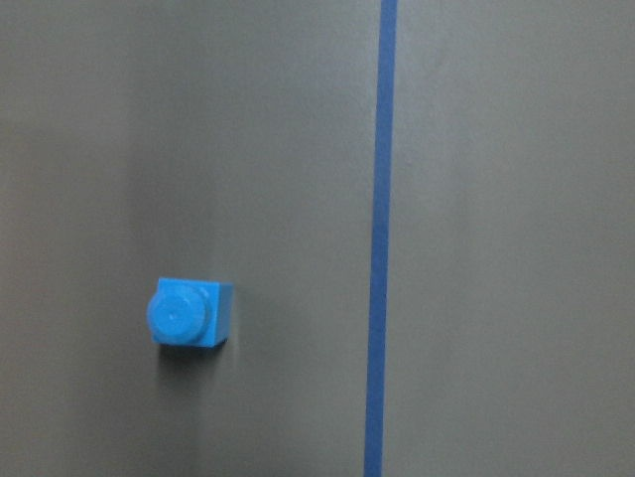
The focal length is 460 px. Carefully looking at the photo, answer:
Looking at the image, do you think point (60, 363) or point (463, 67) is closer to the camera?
point (60, 363)

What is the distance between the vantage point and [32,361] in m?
0.26

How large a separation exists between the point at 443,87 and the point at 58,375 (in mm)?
283

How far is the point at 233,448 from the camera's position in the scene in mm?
257

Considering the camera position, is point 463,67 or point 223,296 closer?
point 223,296

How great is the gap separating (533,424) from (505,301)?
7.0cm

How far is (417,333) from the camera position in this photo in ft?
0.87

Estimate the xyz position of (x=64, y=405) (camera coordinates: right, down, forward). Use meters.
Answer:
(-0.144, 0.096, 0.260)

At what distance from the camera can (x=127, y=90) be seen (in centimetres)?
28.1

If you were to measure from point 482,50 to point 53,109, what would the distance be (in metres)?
0.27

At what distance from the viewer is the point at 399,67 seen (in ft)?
0.93

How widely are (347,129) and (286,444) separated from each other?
186 mm

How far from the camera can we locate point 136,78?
11.11 inches

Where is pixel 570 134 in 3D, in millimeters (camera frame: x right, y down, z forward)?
(153, -62, 279)

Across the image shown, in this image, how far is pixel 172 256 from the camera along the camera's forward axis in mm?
270

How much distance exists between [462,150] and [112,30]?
0.752 ft

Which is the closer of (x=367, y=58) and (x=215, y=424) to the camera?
(x=215, y=424)

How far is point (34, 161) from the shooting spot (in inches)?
10.86

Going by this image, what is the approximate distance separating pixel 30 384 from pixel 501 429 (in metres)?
0.27

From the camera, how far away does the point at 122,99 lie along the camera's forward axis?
0.28 meters

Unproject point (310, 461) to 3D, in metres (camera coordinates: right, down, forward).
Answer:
(-0.005, 0.126, 0.257)
